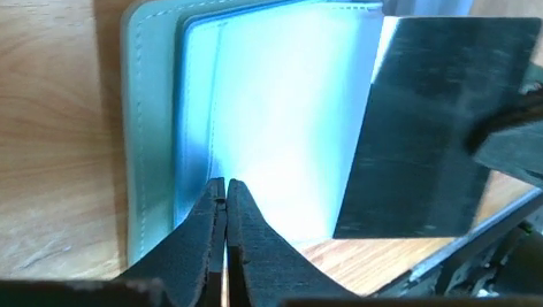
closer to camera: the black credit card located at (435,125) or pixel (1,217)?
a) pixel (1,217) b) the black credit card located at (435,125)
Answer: a
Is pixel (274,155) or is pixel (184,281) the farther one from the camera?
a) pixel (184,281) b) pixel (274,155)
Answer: b
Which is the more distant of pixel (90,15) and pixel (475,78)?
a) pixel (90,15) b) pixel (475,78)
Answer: b
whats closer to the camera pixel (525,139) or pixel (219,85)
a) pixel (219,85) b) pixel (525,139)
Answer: a
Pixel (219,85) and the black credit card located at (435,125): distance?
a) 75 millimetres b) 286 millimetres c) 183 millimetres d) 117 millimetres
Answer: a
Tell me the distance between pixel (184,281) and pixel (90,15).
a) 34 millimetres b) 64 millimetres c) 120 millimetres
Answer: b
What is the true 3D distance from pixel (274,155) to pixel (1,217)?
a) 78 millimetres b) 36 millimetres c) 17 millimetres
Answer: a
